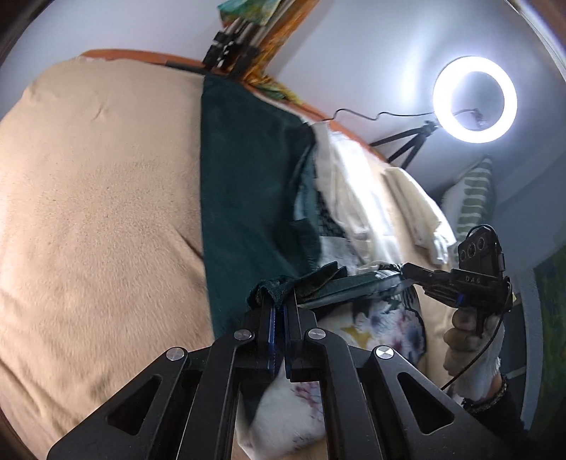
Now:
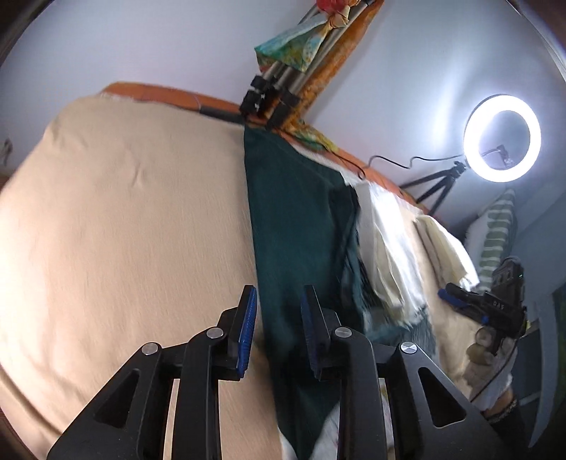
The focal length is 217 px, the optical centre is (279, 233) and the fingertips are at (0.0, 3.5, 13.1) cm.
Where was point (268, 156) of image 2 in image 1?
[225, 96]
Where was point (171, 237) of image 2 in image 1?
[122, 156]
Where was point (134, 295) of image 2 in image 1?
[81, 204]
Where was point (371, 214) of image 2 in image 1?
[328, 148]
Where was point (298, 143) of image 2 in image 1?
[259, 92]
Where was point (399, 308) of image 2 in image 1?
[364, 239]
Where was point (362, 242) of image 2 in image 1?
[319, 173]
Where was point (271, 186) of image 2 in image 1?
[223, 118]
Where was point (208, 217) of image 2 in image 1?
[160, 140]
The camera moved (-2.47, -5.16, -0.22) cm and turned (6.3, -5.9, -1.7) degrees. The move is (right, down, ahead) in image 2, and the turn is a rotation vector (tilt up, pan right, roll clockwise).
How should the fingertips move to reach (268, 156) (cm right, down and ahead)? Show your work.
Same point in image 1: (225, 96)
Lens distortion: too large to triangulate
Depth by eye ≈ 24.5 cm
Right of the camera ≈ -1.3 cm
Down from the camera ≈ -9.2 cm
From the fingertips = (right, down, depth) - fingertips = (-1.3, -9.2, 24.5) - (0.0, 3.5, 13.1) = (-1.3, -12.7, 11.4) cm
Between the fingers? no
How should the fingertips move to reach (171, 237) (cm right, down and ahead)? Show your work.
Same point in image 1: (122, 156)
Lens distortion: too large to triangulate
Depth by eye ≈ 14.8 cm
Right of the camera ≈ -8.1 cm
Down from the camera ≈ 0.3 cm
From the fingertips = (right, down, depth) - fingertips = (-8.1, 0.3, 14.8) - (0.0, 3.5, 13.1) = (-8.1, -3.2, 1.7) cm
Between the fingers? no
